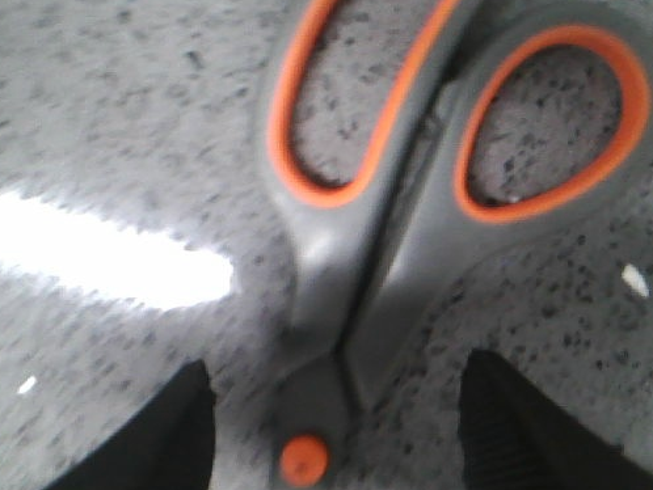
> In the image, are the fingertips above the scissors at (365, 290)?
no
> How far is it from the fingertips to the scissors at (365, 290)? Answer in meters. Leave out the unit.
0.026
